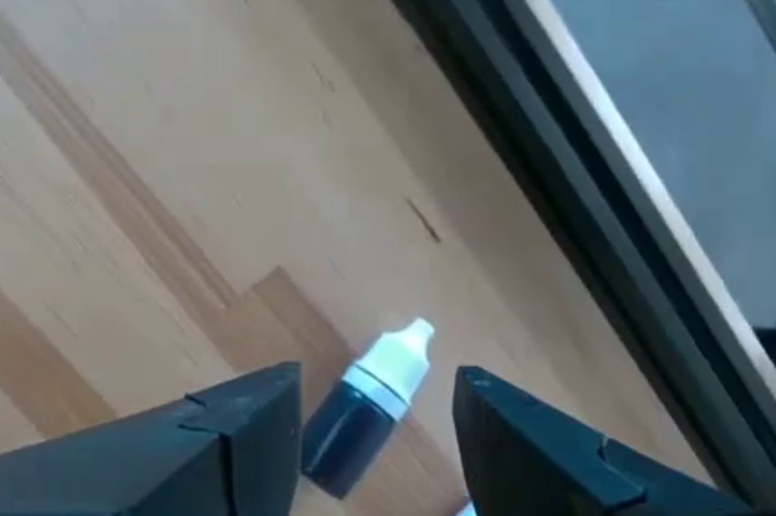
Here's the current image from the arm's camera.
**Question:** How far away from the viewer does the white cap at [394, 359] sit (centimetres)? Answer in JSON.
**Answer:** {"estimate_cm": 14.3}

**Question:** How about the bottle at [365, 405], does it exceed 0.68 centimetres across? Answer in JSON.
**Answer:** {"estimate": true}

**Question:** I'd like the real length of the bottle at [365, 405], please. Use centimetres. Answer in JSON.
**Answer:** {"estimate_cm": 4.9}

